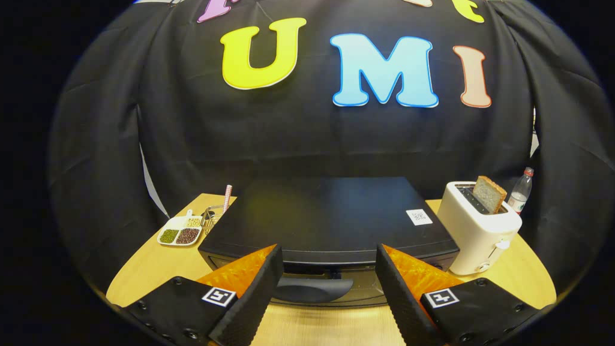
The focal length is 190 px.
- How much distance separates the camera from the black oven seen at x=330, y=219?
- 245 mm
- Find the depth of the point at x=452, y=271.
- 266 mm
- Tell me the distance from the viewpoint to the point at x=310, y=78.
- 515 mm
